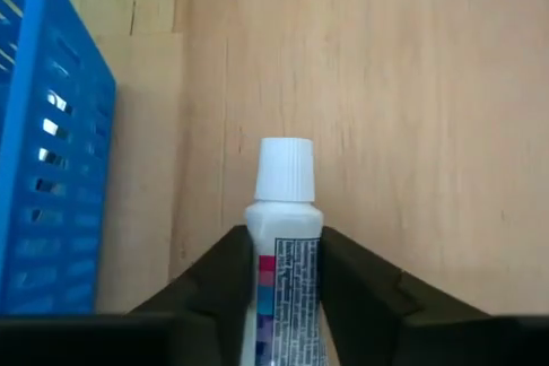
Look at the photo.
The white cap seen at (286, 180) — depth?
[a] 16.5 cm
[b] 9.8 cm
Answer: b
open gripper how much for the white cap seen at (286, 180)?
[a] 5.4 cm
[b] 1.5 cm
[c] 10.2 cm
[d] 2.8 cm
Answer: b
